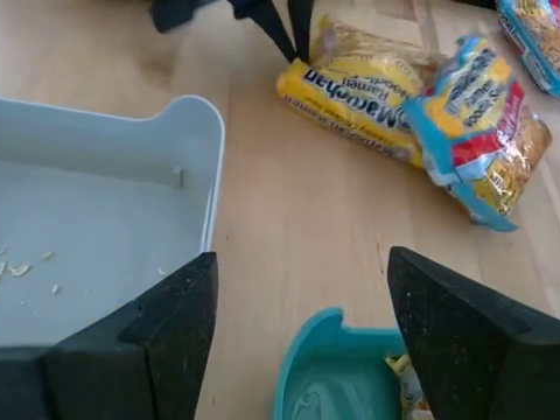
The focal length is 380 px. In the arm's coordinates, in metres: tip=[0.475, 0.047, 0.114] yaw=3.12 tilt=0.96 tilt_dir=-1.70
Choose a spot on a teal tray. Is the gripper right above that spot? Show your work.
Teal tray: pixel (340, 368)
Spot straight below the gripper: (249, 362)
Error right in the picture ≈ 0.049 m
Error up in the picture ≈ -0.002 m
Picture right, in the arm's axes = (cos(yaw), sin(yaw)) = (cos(3.12), sin(3.12)) = (-1.000, 0.022)
Picture up, in the arm's axes = (-sin(yaw), cos(yaw)) = (-0.022, -1.000)
Move = error right × picture right + error up × picture up = 0.049 × (-1.000, 0.022) + (-0.002) × (-0.022, -1.000) = (-0.049, 0.003) m
New position = tip + move = (0.475, 0.047) + (-0.049, 0.003) = (0.426, 0.050) m
Length of the move = √((-0.049)² + 0.003²) = 0.049 m
Lined up (within 0.02 m)? 0.049 ≥ 0.02, so no
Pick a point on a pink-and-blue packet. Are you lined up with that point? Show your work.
Pink-and-blue packet: pixel (480, 130)
Spot straight below the gripper: (249, 362)
Error right in the picture ≈ 0.140 m
Error up in the picture ≈ 0.136 m
Picture right, in the arm's axes = (cos(yaw), sin(yaw)) = (cos(3.12), sin(3.12)) = (-1.000, 0.022)
Picture up, in the arm's axes = (-sin(yaw), cos(yaw)) = (-0.022, -1.000)
Move = error right × picture right + error up × picture up = 0.140 × (-1.000, 0.022) + 0.136 × (-0.022, -1.000) = (-0.143, -0.133) m
New position = tip + move = (0.475, 0.047) + (-0.143, -0.133) = (0.332, -0.086) m
Length of the move = √((-0.143)² + (-0.133)²) = 0.195 m
Lined up (within 0.02 m)? 0.195 ≥ 0.02, so no
